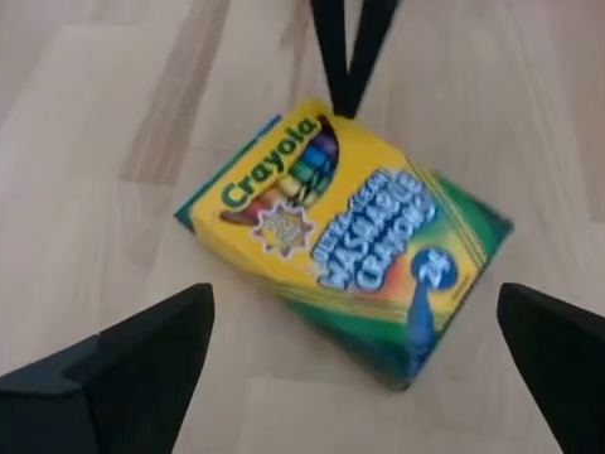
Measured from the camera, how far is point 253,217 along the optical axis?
5.96 inches

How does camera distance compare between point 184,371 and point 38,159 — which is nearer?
point 184,371

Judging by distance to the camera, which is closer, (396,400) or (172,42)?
(396,400)

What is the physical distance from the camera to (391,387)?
0.142m

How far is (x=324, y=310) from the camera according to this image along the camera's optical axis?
13.8 centimetres

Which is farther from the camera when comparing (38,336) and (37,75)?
(37,75)

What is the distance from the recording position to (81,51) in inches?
8.66

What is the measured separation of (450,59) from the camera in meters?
0.213

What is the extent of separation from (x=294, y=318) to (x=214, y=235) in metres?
0.043

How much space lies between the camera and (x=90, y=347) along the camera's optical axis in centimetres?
7.0

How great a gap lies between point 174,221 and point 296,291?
2.61 inches

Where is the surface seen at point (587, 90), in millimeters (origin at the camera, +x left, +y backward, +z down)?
(-146, -202, -70)

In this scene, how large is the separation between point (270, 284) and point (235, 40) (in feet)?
0.476

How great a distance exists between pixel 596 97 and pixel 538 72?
0.101 feet

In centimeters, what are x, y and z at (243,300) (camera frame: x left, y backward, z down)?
(2.2, -15.8, 2.8)

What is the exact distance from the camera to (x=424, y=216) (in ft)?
0.484

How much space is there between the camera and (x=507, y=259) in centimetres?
16.3

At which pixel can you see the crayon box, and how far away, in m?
(344,233), 0.146 m
